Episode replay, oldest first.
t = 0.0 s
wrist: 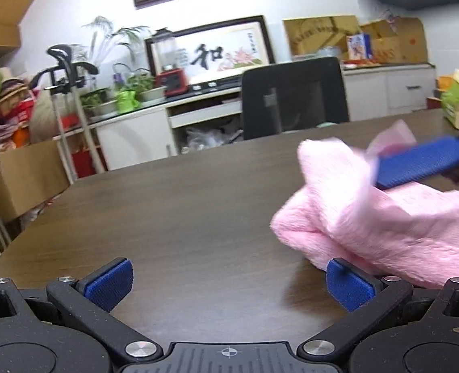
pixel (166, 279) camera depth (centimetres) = 23.9
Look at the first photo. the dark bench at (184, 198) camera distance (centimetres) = 39.4
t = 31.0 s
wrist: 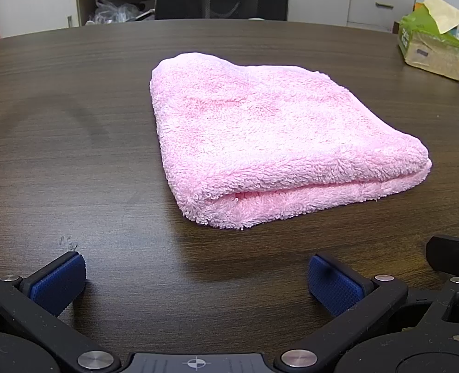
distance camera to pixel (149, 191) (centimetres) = 18.8
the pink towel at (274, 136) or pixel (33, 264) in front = pixel (33, 264)
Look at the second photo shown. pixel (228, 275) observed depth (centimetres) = 14.9
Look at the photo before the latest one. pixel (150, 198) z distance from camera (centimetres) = 42.0
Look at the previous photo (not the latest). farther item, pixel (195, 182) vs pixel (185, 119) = pixel (185, 119)
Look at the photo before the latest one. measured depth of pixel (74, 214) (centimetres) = 42.5
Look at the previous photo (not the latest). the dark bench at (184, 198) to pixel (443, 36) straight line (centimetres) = 177.5
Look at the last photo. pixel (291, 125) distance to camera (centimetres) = 20.8
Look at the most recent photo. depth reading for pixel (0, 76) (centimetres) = 31.4
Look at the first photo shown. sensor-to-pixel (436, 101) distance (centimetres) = 111.4
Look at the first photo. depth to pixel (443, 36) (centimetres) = 124.4
